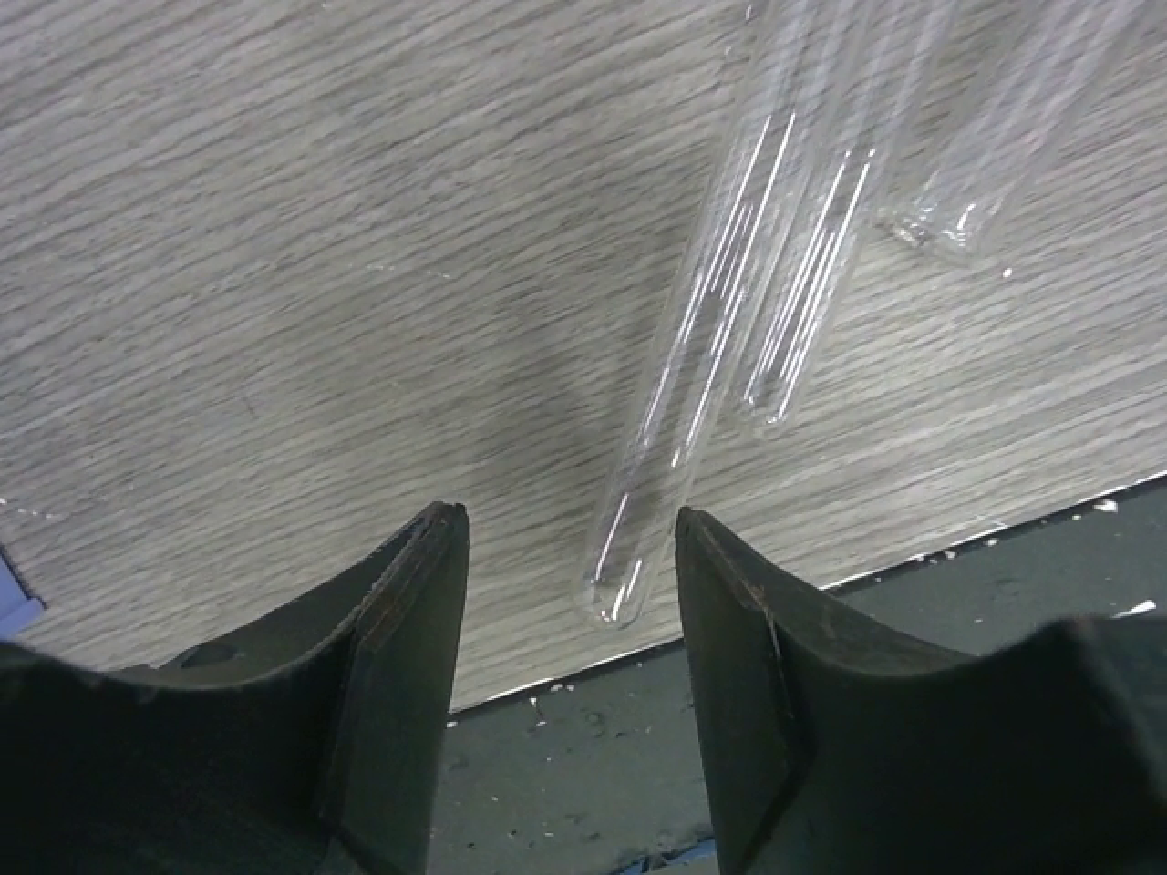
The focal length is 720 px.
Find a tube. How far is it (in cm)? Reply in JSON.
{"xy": [799, 64], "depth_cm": 13.9}
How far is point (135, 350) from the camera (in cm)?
15.7
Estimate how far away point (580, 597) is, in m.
0.172
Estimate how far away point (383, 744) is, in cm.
8.8
